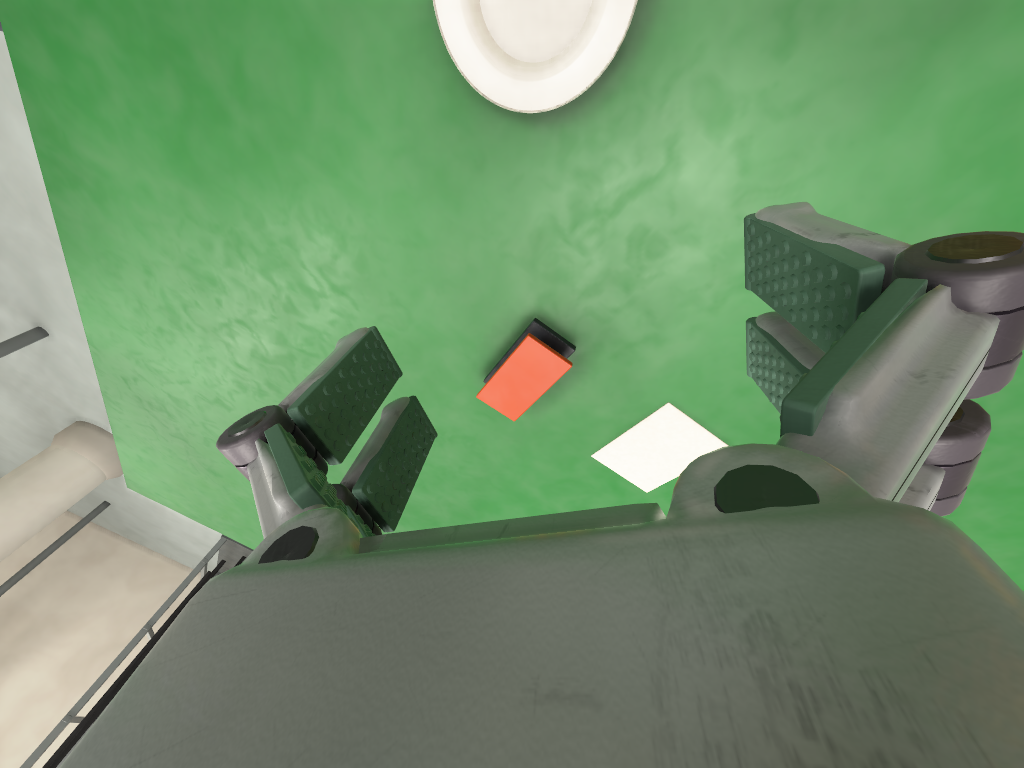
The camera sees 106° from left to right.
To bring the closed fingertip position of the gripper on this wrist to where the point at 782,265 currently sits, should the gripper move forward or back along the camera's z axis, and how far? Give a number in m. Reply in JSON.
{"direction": "back", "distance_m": 0.043}

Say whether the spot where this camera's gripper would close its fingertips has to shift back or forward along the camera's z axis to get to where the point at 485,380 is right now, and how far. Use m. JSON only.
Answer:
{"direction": "forward", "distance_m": 0.291}

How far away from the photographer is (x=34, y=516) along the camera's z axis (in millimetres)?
2263

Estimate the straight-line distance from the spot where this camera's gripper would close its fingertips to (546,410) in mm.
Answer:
312

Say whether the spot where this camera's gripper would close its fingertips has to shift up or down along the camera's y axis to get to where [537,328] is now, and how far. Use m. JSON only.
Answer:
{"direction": "up", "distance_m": 0.040}

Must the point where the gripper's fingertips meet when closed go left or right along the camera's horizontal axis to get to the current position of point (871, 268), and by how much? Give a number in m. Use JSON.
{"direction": "right", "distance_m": 0.043}

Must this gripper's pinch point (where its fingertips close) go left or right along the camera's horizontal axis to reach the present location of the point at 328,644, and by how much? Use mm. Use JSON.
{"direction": "left", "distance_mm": 32}

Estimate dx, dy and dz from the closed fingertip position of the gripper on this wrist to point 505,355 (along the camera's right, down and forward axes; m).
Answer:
(-0.022, -0.017, 0.264)

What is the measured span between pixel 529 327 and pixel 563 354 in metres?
0.043

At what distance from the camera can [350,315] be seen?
16.45 inches

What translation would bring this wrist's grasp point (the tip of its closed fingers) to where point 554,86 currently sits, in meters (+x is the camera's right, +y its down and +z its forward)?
(0.012, -0.175, 0.114)

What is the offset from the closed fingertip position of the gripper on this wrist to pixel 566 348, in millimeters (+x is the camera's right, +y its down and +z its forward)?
(37, -22, 241)

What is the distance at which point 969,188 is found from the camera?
9.30 inches

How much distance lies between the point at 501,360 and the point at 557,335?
6.6 cm

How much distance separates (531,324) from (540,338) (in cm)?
1.7

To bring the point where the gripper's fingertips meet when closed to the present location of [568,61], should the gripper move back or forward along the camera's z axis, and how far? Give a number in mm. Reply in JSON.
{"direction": "forward", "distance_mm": 107}

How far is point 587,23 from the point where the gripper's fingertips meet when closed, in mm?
224

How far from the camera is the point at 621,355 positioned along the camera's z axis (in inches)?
14.49

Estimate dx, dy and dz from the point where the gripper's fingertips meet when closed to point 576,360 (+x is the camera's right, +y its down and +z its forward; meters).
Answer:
(0.049, -0.012, 0.256)

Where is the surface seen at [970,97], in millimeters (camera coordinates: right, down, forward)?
(254, -159, 213)
